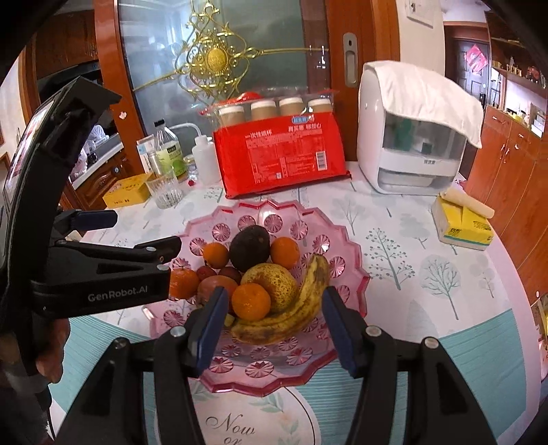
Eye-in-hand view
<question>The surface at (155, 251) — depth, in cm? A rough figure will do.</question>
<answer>approx. 12 centimeters</answer>
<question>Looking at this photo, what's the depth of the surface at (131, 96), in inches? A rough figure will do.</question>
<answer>approx. 17 inches</answer>
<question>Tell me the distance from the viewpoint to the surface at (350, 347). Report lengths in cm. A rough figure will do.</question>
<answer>approx. 7 centimeters</answer>
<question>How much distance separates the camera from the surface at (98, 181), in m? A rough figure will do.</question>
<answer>approx. 1.04 meters</answer>
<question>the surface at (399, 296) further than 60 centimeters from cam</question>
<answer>no</answer>
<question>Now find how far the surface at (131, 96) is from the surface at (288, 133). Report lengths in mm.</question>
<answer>approx. 538 millimeters</answer>
